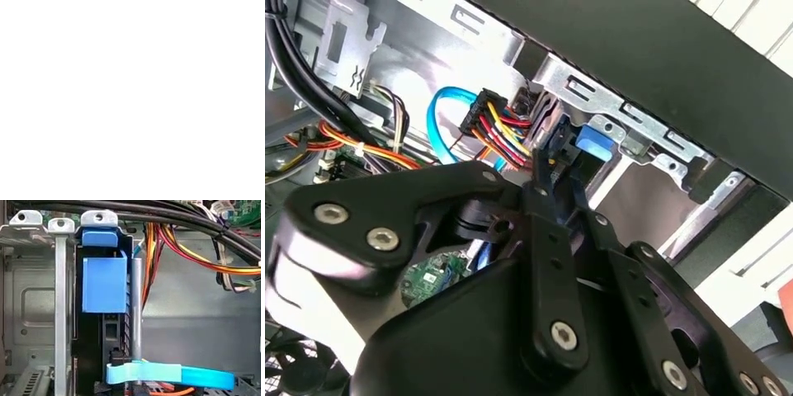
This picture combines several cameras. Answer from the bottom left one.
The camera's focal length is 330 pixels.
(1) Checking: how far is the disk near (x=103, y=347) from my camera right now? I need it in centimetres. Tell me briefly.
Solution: The camera sees the disk near (x=103, y=347) at a depth of 16.2 centimetres.
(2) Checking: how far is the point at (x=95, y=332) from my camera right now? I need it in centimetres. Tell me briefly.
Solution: The camera sees the point at (x=95, y=332) at a depth of 16.1 centimetres.
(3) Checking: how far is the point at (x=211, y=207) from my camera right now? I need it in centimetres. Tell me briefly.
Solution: The camera sees the point at (x=211, y=207) at a depth of 28.7 centimetres.
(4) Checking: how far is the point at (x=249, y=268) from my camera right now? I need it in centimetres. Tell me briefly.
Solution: The camera sees the point at (x=249, y=268) at a depth of 22.4 centimetres.
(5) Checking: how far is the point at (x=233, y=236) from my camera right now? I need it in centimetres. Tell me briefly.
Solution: The camera sees the point at (x=233, y=236) at a depth of 24.1 centimetres.
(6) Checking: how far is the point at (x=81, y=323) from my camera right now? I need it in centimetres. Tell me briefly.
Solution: The camera sees the point at (x=81, y=323) at a depth of 16.0 centimetres.
